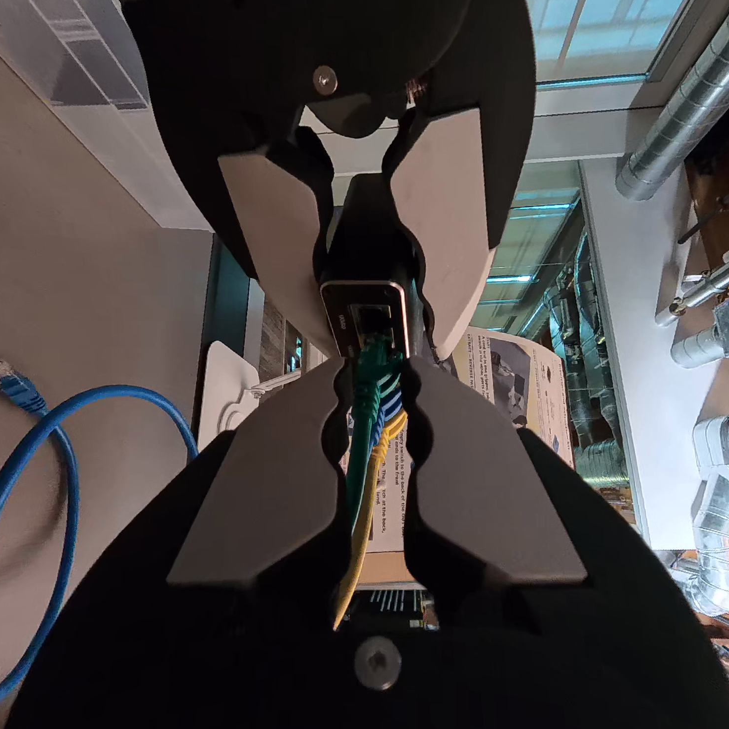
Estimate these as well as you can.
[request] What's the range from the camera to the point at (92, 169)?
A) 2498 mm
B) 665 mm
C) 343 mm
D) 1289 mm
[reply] C) 343 mm
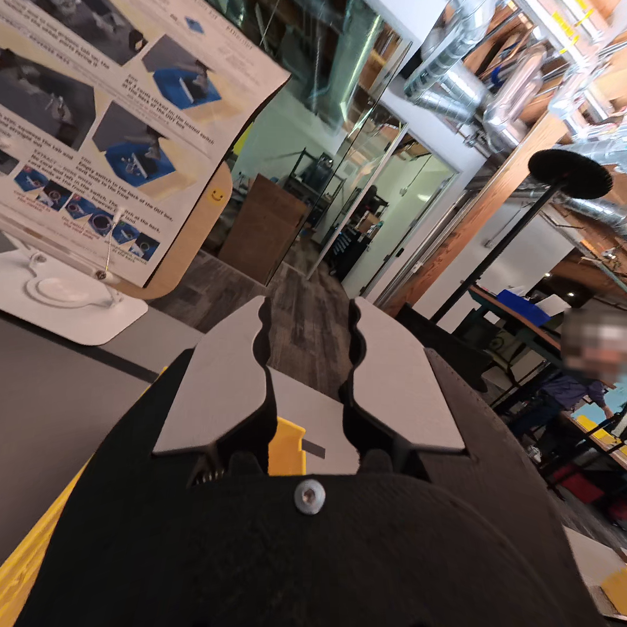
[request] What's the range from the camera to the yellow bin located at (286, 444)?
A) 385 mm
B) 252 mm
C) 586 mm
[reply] A) 385 mm
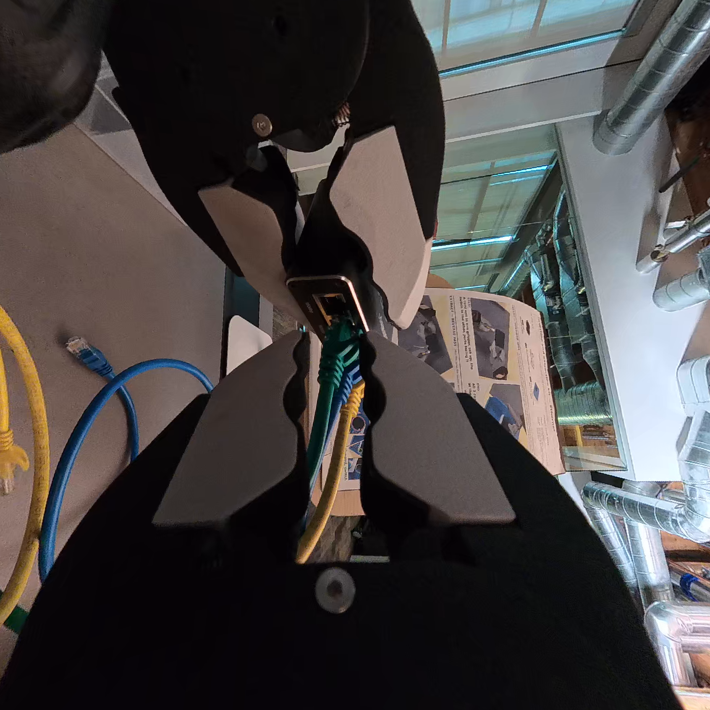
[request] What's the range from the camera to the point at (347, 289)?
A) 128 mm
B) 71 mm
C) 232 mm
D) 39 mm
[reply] A) 128 mm
